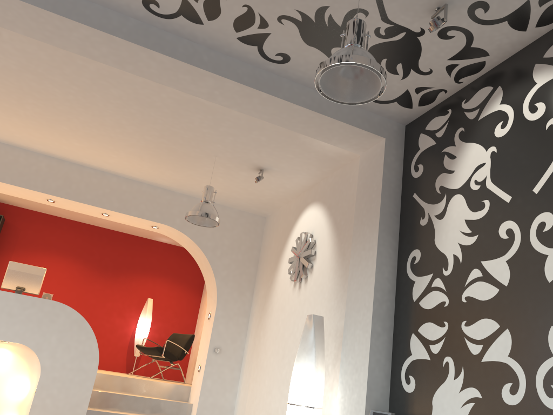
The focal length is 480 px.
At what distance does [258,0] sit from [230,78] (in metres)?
0.69

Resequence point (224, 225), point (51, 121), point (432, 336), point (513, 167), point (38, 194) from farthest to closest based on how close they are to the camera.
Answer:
point (224, 225) → point (38, 194) → point (51, 121) → point (432, 336) → point (513, 167)

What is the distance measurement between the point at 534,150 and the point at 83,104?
13.2ft

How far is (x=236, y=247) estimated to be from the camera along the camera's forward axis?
6.87 m

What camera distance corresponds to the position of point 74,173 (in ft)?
20.5

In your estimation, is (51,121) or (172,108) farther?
(51,121)

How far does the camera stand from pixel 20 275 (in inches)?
245

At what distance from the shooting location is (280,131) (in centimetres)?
471

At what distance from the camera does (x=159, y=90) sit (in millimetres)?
4346

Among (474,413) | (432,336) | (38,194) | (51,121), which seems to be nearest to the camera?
(474,413)

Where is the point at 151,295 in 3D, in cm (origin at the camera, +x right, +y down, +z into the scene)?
(-238, 168, 913)

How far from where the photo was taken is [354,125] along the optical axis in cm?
406

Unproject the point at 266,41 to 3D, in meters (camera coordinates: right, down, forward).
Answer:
(-0.07, -1.22, 3.51)

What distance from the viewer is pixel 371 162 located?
4277 millimetres

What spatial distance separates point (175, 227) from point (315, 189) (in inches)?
82.5

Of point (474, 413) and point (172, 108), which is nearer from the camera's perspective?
point (474, 413)

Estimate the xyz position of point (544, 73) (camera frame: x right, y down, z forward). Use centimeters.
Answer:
(167, -83, 298)

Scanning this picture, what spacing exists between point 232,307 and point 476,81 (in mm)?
4368

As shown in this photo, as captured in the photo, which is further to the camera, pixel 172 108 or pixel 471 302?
pixel 172 108

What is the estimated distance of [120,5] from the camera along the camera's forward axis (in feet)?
11.1

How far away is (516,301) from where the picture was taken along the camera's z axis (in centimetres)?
272

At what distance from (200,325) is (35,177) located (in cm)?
429

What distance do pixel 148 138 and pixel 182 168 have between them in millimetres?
761
